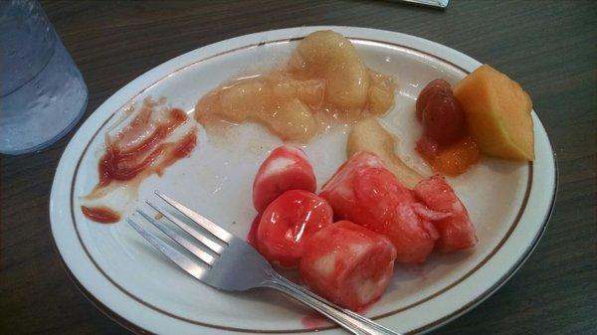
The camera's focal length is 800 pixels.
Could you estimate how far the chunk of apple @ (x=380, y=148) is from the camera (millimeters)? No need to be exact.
399
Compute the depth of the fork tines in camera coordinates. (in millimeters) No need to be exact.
359
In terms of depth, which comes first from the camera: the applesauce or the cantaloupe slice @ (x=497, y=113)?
cantaloupe slice
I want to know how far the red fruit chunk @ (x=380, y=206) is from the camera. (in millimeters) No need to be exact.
341
